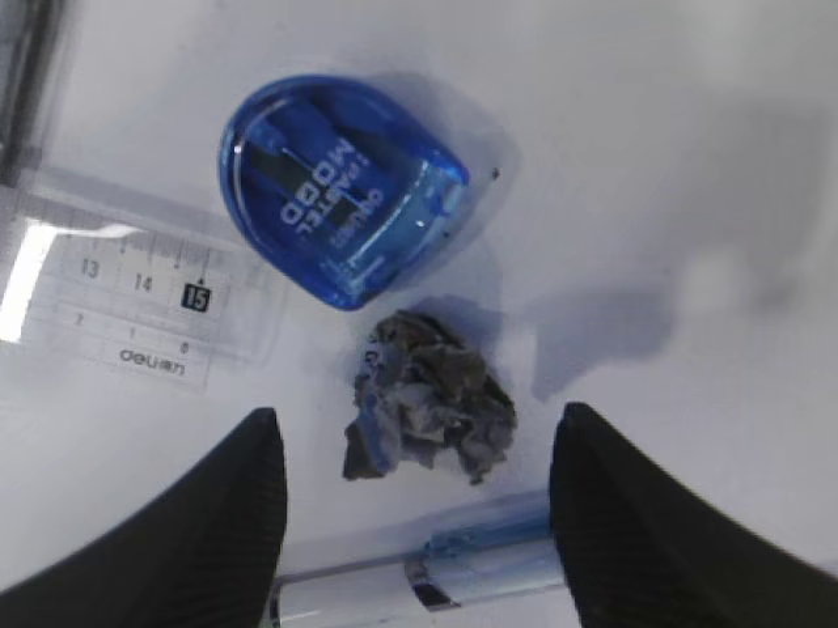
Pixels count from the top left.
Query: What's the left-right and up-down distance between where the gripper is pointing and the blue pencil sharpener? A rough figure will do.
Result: Left by 1 cm, then up by 4 cm.
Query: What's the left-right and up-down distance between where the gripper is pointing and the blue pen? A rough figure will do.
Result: Right by 0 cm, then down by 5 cm.
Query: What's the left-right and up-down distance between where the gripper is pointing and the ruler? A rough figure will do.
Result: Left by 6 cm, then up by 2 cm.
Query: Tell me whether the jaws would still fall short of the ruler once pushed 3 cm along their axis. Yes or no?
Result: No.
